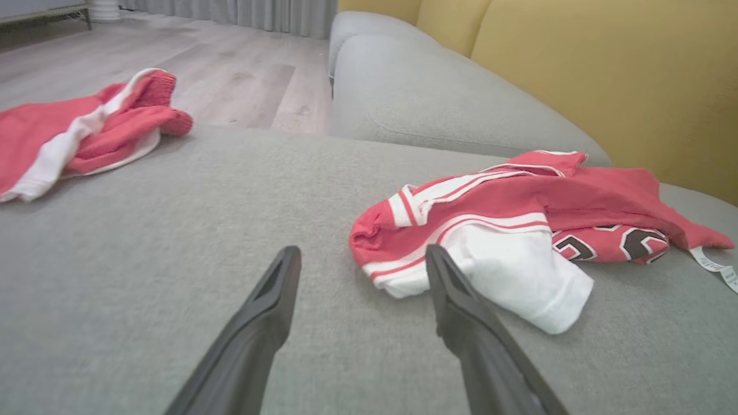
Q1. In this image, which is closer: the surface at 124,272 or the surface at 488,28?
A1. surface at 124,272

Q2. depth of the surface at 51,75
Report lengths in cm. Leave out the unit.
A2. 139

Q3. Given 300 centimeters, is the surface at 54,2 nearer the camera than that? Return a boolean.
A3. True

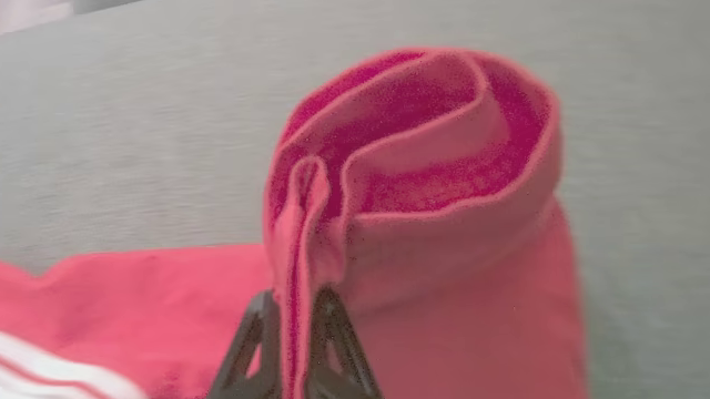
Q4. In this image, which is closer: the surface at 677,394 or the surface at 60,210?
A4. surface at 677,394

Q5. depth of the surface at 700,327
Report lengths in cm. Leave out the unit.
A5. 19

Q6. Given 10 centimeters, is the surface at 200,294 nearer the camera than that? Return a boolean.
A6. False

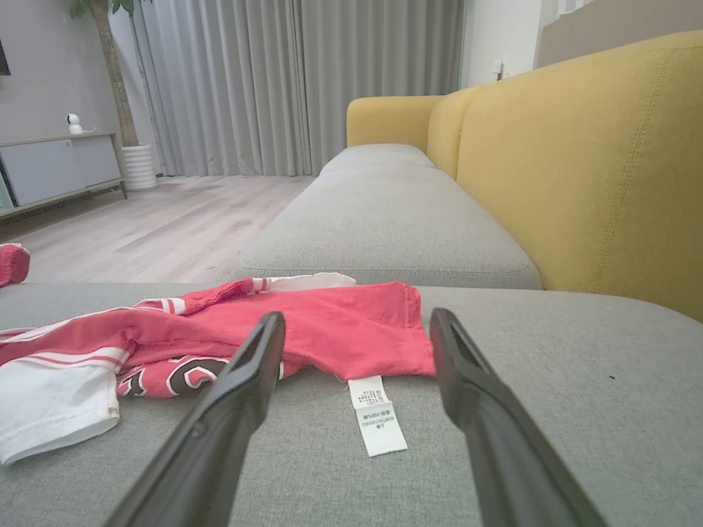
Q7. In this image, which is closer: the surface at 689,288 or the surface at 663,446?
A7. surface at 663,446

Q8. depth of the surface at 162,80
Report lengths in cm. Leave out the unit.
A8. 363

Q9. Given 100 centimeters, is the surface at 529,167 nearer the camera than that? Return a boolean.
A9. True

